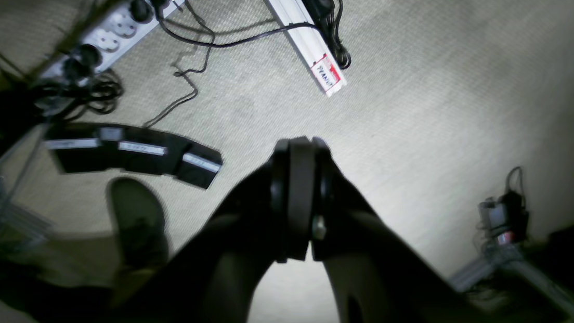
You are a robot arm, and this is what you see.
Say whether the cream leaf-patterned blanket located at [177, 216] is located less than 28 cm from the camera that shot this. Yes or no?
not found
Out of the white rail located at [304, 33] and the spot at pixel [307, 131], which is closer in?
white rail located at [304, 33]
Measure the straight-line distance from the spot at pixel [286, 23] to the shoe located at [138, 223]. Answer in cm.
66.0
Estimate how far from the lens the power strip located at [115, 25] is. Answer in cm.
55.1
